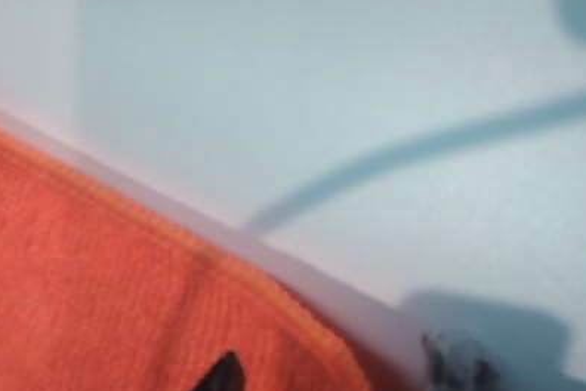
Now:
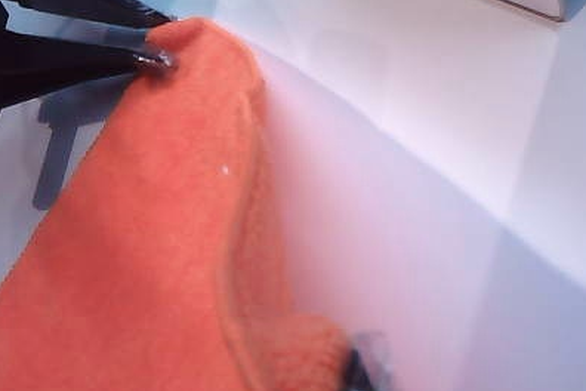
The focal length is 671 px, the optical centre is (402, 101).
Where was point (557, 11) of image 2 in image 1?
out of view
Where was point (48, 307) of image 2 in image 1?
out of view
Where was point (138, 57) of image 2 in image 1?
out of view
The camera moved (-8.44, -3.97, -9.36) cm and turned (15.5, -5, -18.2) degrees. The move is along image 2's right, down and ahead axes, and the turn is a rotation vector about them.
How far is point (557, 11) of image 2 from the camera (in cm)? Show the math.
In image 1: out of view, so can't triangulate
Depth by eye ≈ 24.5 cm
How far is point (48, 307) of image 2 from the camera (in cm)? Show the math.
In image 1: out of view, so can't triangulate
Depth by eye ≈ 29.3 cm
